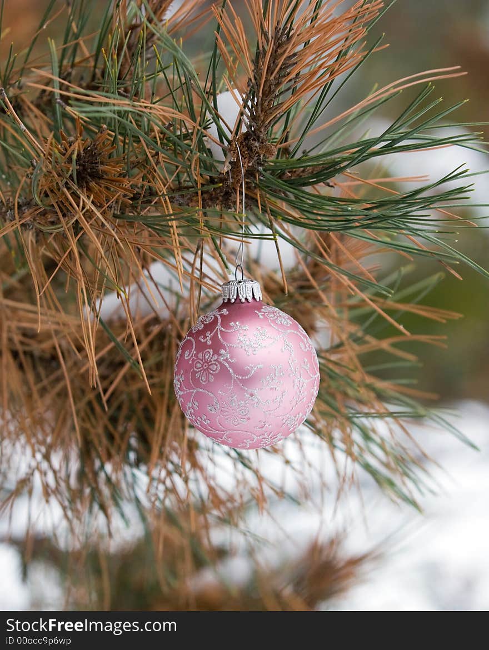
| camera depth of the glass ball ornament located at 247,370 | 37.3 centimeters. |
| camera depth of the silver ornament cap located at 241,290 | 39.4 centimeters. |
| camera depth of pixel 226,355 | 37.5 centimeters. |
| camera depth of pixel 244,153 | 36.3 centimeters. |
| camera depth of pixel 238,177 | 36.6 centimeters. |
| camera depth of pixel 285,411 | 37.9 centimeters. |
